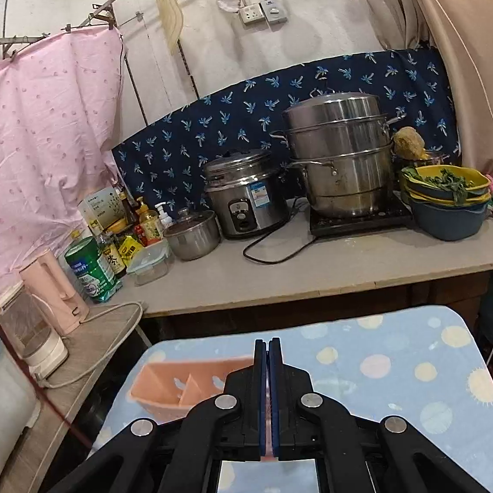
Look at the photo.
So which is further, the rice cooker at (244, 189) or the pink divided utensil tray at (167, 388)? The rice cooker.
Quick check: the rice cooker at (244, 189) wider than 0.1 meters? yes
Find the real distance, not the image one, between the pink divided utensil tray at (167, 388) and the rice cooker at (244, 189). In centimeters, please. Close to 60.6 centimeters.
